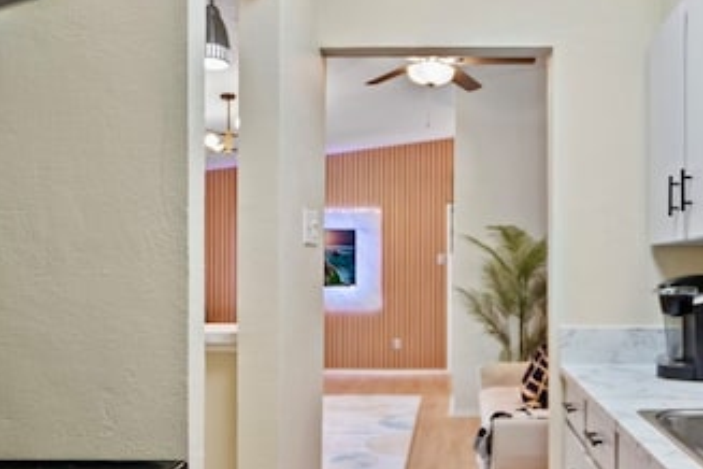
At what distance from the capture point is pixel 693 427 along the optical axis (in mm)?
1519

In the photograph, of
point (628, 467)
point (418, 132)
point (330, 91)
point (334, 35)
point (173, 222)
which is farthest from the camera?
point (418, 132)

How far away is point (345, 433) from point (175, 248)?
14.9ft

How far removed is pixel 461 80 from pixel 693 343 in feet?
10.1

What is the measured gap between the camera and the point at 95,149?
115cm

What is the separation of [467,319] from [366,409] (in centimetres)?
132

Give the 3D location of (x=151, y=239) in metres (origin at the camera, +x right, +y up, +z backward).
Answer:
(-0.31, -0.01, -1.13)

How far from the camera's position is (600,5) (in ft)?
8.14

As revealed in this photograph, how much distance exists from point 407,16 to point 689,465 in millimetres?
1970

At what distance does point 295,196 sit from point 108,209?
43.4 inches

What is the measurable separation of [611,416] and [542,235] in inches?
175

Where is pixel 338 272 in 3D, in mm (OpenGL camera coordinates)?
(-128, -507, -8841)

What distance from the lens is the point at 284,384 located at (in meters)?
2.08

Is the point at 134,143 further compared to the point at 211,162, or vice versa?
the point at 211,162

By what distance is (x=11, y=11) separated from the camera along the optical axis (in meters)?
1.19

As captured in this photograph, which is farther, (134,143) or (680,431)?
(680,431)

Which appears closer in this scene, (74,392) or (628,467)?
(74,392)

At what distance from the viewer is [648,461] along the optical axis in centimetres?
123

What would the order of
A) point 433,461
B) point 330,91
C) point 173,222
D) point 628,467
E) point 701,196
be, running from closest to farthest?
point 173,222, point 628,467, point 701,196, point 433,461, point 330,91

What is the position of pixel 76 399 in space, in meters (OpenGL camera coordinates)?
(-0.43, -0.27, -1.12)

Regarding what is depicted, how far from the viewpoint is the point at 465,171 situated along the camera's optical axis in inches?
242

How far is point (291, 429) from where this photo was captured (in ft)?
7.08

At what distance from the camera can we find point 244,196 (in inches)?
82.0
